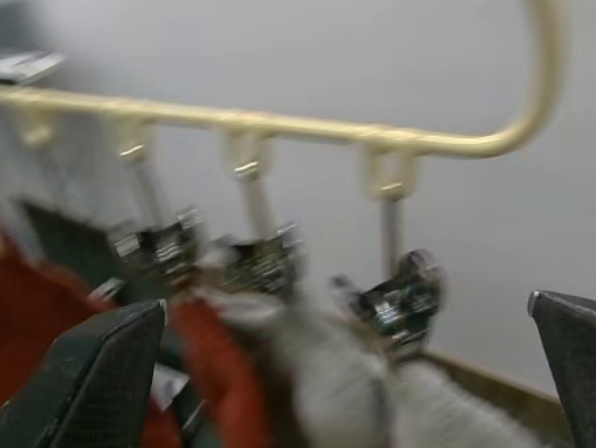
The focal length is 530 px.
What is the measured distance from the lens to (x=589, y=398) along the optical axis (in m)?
0.083

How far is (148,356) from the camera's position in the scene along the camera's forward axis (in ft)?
0.320

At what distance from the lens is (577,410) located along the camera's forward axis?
0.285 ft

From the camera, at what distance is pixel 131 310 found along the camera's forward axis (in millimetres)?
97

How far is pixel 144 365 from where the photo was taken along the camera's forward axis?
9.5cm

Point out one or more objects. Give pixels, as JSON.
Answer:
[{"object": "clips", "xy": [399, 306]}]

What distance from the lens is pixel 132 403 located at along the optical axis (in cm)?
8.6

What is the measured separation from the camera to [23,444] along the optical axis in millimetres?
60

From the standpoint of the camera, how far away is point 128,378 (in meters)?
0.085
